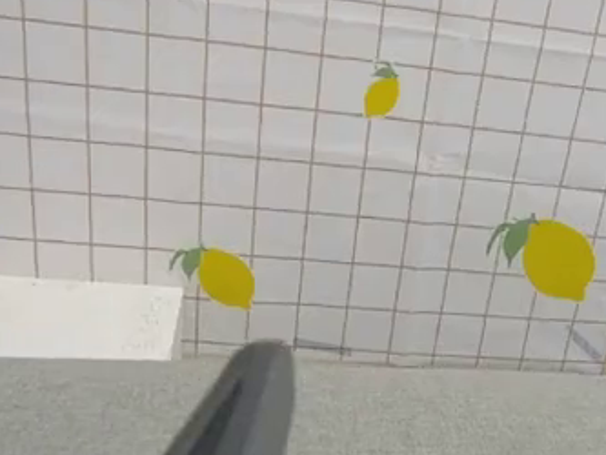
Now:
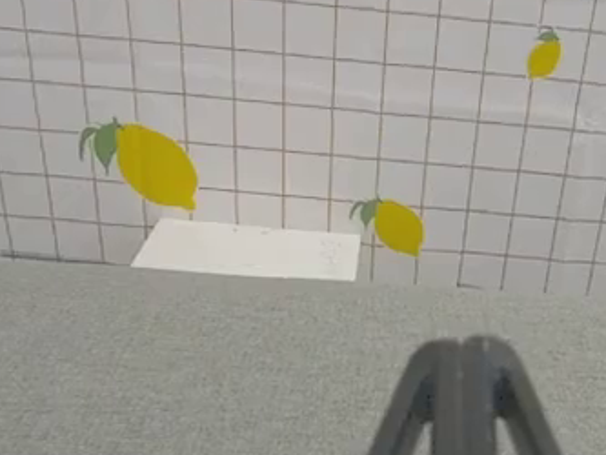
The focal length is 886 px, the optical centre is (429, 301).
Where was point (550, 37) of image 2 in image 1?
[388, 73]
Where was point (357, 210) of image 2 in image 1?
[178, 259]
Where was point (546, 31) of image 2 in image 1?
[383, 67]
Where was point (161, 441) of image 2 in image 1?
out of view
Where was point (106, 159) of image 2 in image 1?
out of view
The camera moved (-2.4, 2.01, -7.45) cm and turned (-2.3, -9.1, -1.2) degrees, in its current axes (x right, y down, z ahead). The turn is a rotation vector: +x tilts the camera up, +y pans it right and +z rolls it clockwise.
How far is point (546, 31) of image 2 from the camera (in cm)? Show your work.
Same point in image 1: (383, 67)
Lens distortion: small
Corrected for the turn = (383, 67) rotated by (2.3, 9.1, 1.2) degrees = (530, 28)
Shift in x = 530 - 546 = -16 px
Pixels from centre = 530 - 429 = 101 px
Depth = (focal length · move right - pixels from centre · move ahead) / shift = (886 · (-2.4) - 101 · (-7.45)) / (-16) = (-2126.4 - (-752.45)) / (-16) = -1373.95 / (-16) = 85.9 cm
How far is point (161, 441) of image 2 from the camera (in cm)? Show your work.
Same point in image 1: out of view, so can't triangulate
Depth by eye ≈ 32.5 cm
